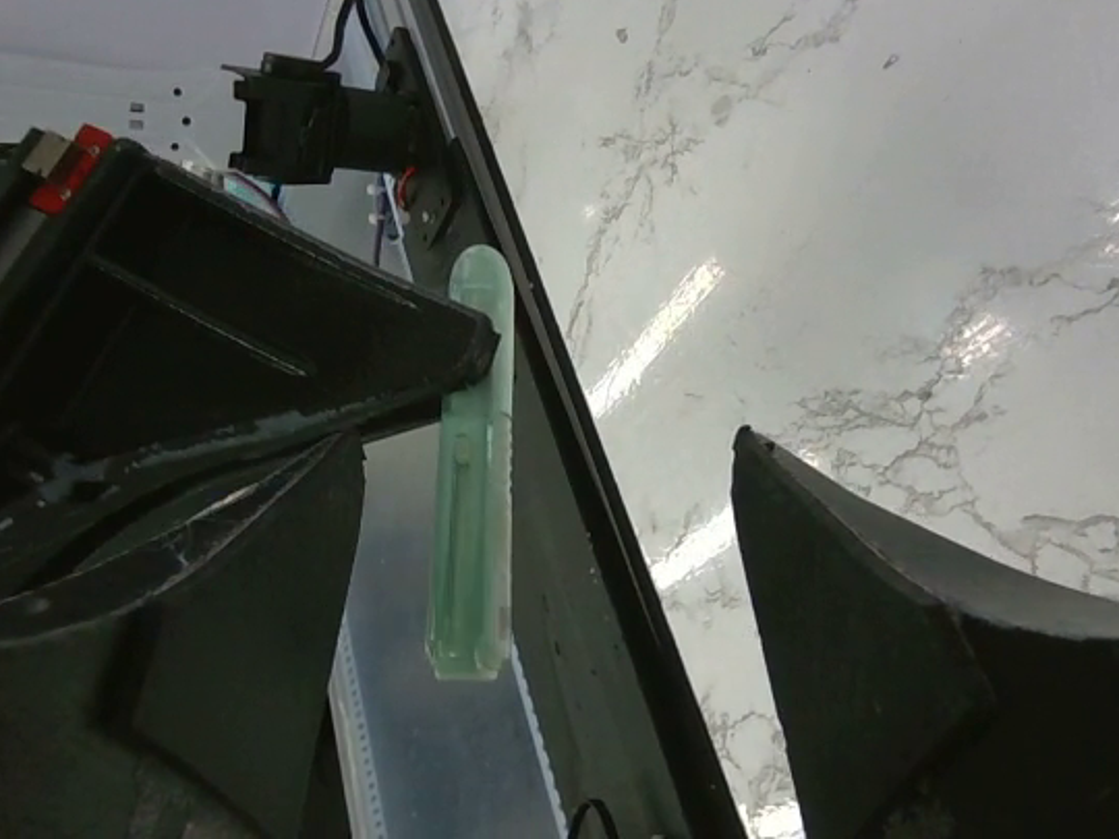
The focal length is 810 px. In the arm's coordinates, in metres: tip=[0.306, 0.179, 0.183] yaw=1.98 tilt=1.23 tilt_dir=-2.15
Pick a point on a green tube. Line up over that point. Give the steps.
Green tube: pixel (469, 630)
Going straight down, the gripper lands at: (1028, 421)
Gap right in the image ≈ -0.001 m
Gap up in the image ≈ -0.029 m
Image right, in the arm's axes = (cos(yaw), sin(yaw)) = (cos(1.98), sin(1.98)) = (-0.398, 0.917)
Image up, in the arm's axes = (-sin(yaw), cos(yaw)) = (-0.917, -0.398)
Move = gap right * image right + gap up * image up = -0.001 * (-0.398, 0.917) + (-0.029) * (-0.917, -0.398) = (0.027, 0.011) m
Target = tip + move = (0.306, 0.179) + (0.027, 0.011) = (0.333, 0.190) m
Length of the move = sqrt(0.027^2 + 0.011^2) = 0.029 m
Lined up already (within 0.02 m)? 0.029 >= 0.02, so no
